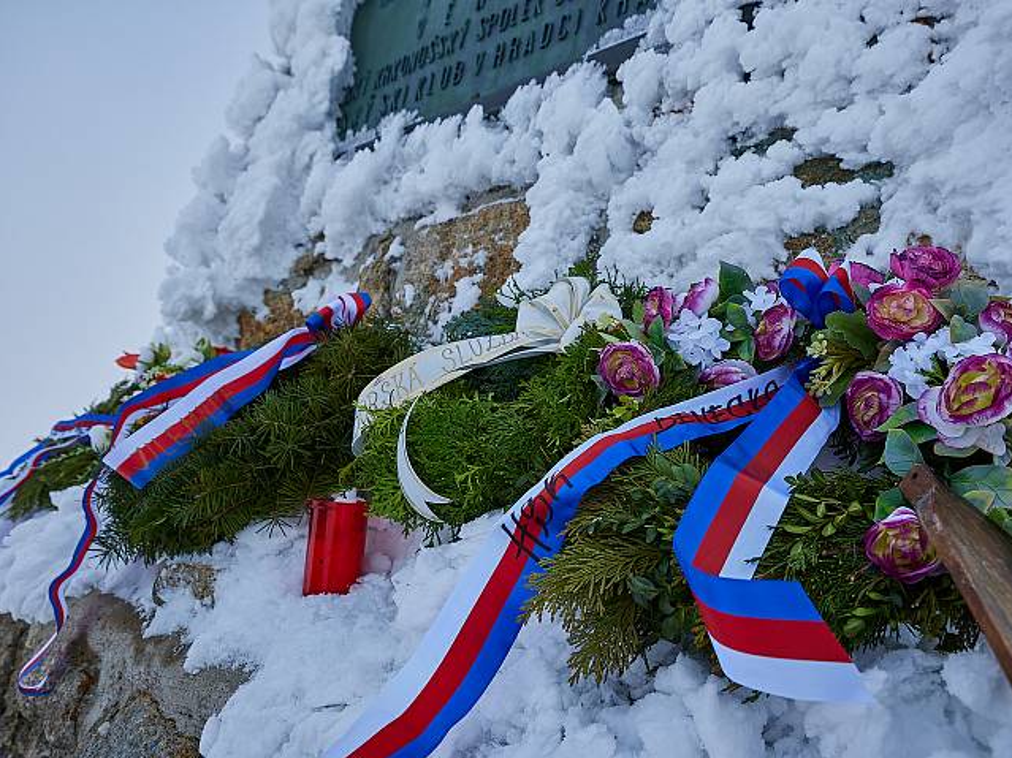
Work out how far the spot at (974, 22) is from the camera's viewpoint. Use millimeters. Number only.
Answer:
1075
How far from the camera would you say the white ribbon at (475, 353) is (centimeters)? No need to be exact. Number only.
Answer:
117
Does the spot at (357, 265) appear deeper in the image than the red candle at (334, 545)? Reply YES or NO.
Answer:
YES
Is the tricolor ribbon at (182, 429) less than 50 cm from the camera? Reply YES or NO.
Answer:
NO
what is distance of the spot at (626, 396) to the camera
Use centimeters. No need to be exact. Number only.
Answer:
97
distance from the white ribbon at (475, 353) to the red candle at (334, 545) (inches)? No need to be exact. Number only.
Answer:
12
